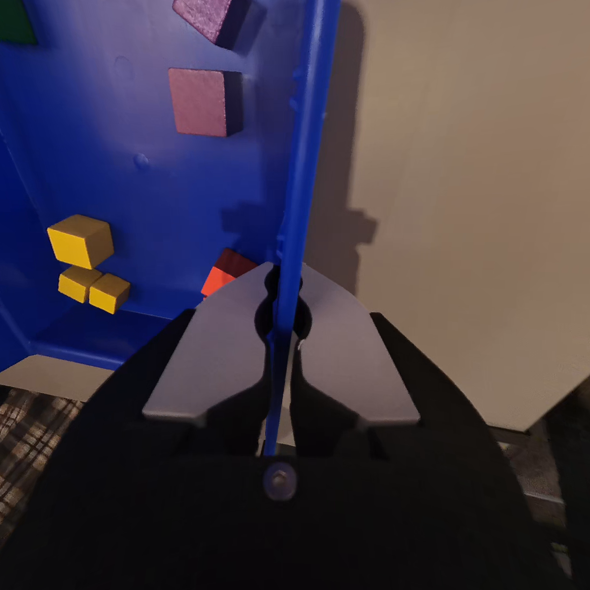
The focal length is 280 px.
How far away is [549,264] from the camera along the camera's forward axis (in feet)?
0.561

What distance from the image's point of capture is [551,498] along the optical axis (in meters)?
1.814

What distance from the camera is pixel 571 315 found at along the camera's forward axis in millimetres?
189

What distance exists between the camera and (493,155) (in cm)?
14.0

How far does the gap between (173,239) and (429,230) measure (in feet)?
0.535

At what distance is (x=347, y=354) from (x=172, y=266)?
0.541ft

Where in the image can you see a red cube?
(225, 274)

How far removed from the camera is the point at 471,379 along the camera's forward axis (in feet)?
0.779

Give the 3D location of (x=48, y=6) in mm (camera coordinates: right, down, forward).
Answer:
(-114, -134, 120)

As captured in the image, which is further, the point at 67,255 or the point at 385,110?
the point at 67,255

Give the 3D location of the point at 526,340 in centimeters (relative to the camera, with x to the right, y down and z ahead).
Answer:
(16.1, 3.1, 20.6)

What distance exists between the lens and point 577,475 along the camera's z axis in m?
0.630

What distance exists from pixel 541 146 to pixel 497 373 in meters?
0.166

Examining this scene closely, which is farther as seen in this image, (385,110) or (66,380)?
(66,380)

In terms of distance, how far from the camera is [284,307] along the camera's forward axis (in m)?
0.096

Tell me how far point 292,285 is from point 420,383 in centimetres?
4.5

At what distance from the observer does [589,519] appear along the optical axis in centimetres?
57.6

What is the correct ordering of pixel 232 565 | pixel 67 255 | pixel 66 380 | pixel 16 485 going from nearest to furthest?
pixel 232 565 → pixel 67 255 → pixel 66 380 → pixel 16 485
